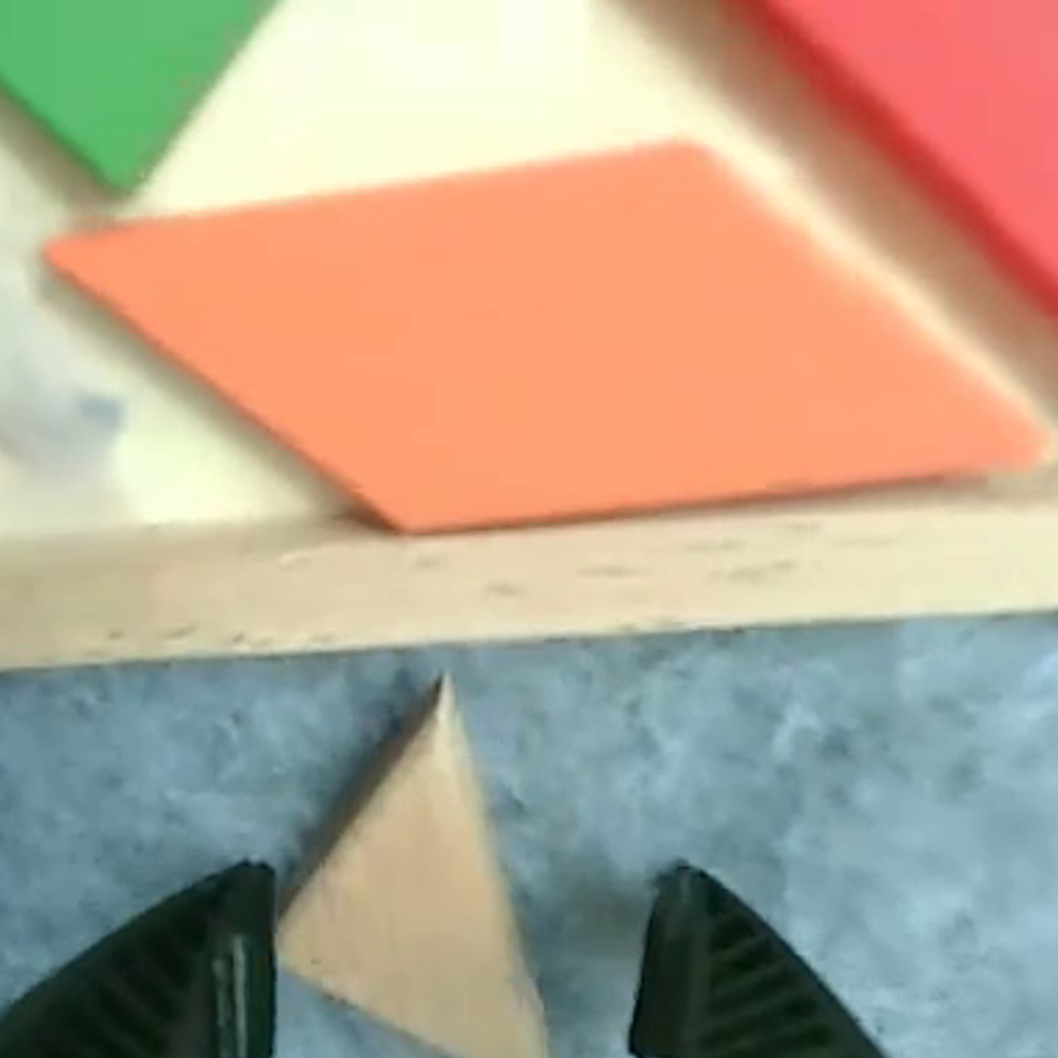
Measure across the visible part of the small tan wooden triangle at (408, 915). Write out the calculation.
Actual span: about 2.3 cm
Edges: (278, 951), (506, 888)
Span in pixels = sqrt((506 - 278)^2 + (951 - 888)^2) = 237 px
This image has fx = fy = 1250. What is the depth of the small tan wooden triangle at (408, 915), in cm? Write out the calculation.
Distance from the camera = focal length * actual span / span in pixels = 1250 * 2.3 / 237 = 12.1 cm
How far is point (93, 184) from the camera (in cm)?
9.5
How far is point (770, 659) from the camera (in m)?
0.11
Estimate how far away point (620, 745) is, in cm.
11.6
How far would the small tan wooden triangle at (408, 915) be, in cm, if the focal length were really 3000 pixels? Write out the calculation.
Distance from the camera = focal length * actual span / span in pixels = 3000 * 2.3 / 237 = 29.1 cm
